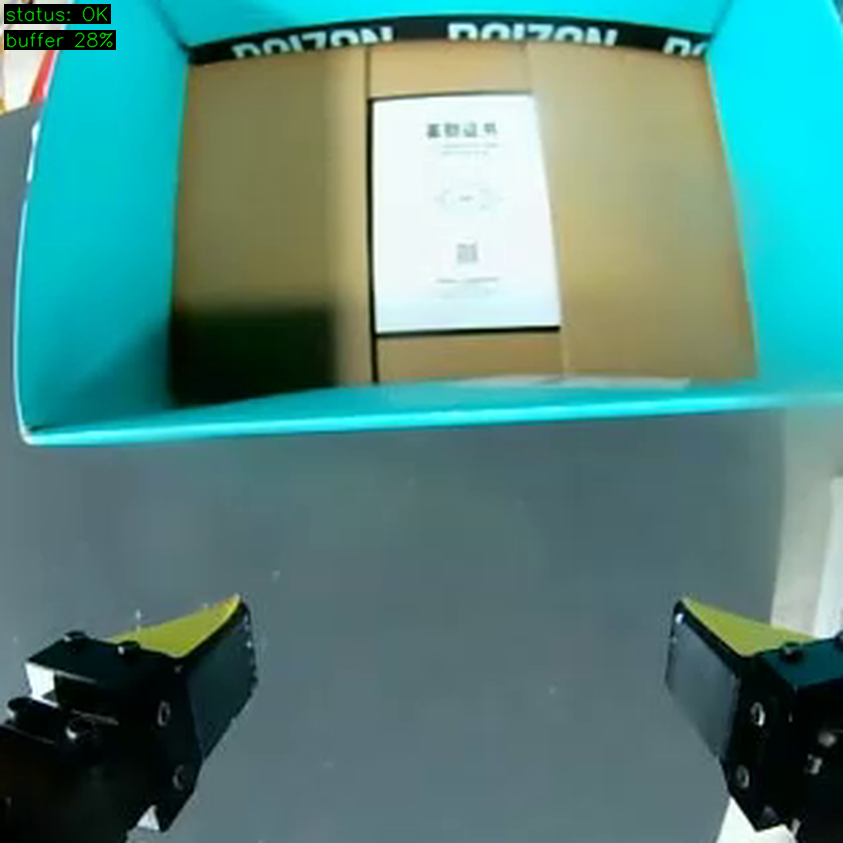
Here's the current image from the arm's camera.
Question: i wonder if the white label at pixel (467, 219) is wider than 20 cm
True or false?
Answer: False.

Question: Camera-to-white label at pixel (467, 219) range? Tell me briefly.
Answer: It's roughly 34.6 cm from the lens.

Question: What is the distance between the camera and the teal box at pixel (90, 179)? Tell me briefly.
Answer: Roughly 23.5 cm.

